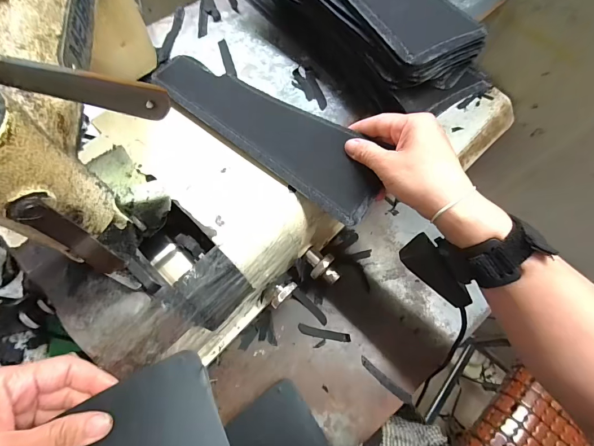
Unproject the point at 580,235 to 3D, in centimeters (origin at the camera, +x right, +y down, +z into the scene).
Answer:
(51.1, 2.3, 57.7)

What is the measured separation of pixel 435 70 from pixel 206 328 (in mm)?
301

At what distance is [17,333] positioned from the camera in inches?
14.60

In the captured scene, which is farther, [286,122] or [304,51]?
[304,51]

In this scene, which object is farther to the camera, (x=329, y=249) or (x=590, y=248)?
(x=590, y=248)

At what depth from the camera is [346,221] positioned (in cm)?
29.5

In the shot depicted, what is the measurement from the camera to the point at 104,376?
0.764 feet

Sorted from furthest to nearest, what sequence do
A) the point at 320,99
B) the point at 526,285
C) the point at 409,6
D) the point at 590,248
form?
1. the point at 590,248
2. the point at 320,99
3. the point at 409,6
4. the point at 526,285

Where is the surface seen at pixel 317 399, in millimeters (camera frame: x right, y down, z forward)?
(24, 203, 367)

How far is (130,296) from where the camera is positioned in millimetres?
261

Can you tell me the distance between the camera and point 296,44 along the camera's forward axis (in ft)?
1.210

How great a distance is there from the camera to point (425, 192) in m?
0.243

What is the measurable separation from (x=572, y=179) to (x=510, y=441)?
17.54 inches

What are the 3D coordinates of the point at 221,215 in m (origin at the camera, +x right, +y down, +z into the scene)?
(-0.069, -0.007, 0.292)

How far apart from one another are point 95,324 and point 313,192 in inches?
8.33

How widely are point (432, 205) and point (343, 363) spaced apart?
233 mm

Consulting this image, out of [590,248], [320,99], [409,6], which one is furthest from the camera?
[590,248]

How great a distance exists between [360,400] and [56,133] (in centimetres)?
37.6

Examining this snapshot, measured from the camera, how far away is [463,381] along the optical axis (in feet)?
3.443

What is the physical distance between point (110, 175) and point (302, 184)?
0.160 metres

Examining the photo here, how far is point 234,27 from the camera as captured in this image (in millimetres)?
373

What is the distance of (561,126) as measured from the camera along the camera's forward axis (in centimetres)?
51.2

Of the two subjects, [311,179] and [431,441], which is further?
[431,441]
